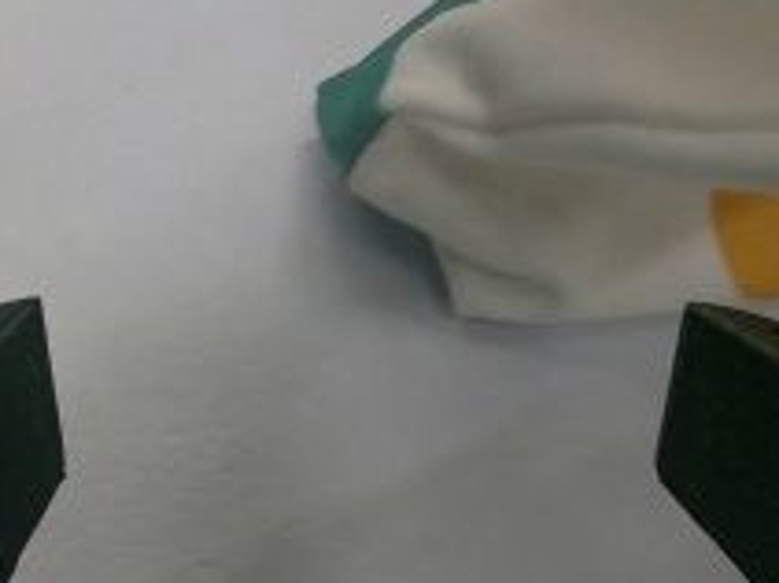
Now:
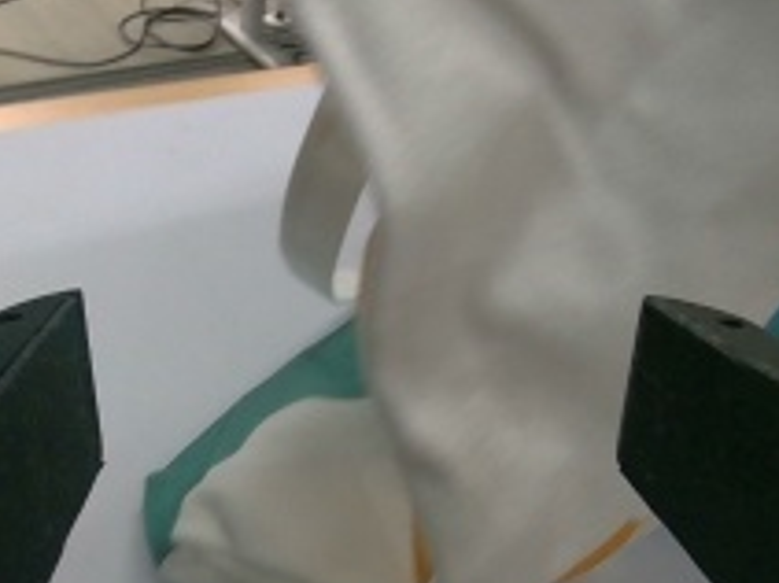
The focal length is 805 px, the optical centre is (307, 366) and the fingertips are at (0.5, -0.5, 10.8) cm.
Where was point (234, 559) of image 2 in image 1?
[478, 127]
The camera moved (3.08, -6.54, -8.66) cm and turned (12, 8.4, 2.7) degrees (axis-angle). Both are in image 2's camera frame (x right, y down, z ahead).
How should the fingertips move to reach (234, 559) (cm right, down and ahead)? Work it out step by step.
Same point in image 1: (478, 127)
Lens distortion: small
With the camera's turn undone = (478, 127) rotated by (-12, -8.4, -2.7) degrees = (346, 301)
Parallax in y = 301 - 559 = -258 px
Pixels from centre = 301 - 366 = -65 px
Depth = (focal length * move down - pixels from centre * move ahead) / parallax = (805 * (-6.54) - (-65) * (-8.66)) / (-258) = (-5264.7 - 562.9) / (-258) = -5827.6 / (-258) = 22.6 cm
Right of the camera = (x - centre x) * depth / focal length = (234 - 307) * 22.6 / 805 = -2.0 cm
Down from the camera = (y - centre y) * depth / focal length = (559 - 366) * 22.6 / 805 = 5.4 cm
Offset = (right, down, depth) - fingertips = (-2.0, 5.4, 22.6) - (0.5, -0.5, 10.8) = (-2.5, 5.9, 11.8) cm
Would closing now pinch that exact spot? no
